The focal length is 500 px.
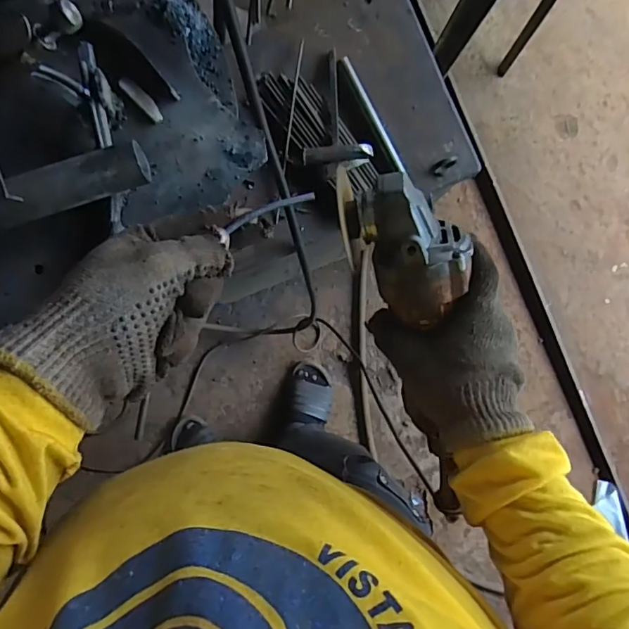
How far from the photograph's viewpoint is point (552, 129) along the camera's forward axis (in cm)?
133.6

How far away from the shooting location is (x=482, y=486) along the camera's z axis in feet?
1.15

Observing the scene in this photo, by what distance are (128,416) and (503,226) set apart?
1049 mm

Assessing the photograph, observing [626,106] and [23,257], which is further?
[626,106]

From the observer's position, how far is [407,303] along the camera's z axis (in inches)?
14.98

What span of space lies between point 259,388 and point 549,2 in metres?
1.08

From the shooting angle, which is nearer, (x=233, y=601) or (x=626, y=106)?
(x=233, y=601)

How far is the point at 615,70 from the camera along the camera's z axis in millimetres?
1399

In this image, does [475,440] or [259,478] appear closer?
[259,478]

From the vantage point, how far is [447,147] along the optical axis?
738 mm

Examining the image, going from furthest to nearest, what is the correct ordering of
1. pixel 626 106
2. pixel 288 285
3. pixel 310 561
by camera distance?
pixel 626 106 → pixel 288 285 → pixel 310 561

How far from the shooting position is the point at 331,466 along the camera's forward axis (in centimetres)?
46.1

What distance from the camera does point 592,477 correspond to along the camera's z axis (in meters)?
1.26

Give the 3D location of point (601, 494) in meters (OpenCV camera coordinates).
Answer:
(0.719, 0.452, 1.251)

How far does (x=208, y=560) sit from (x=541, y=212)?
131.7cm

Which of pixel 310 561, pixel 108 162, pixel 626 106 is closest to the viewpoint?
pixel 310 561

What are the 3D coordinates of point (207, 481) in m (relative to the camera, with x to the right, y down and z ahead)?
(-0.060, 0.094, 0.280)

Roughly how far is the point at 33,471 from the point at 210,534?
0.09 meters

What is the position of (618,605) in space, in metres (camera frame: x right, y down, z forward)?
(0.176, 0.168, 0.289)

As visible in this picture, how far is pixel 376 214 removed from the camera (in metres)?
0.36

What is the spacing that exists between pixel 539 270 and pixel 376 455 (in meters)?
0.63

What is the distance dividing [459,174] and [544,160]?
28.80 inches

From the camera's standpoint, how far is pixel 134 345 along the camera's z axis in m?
0.27
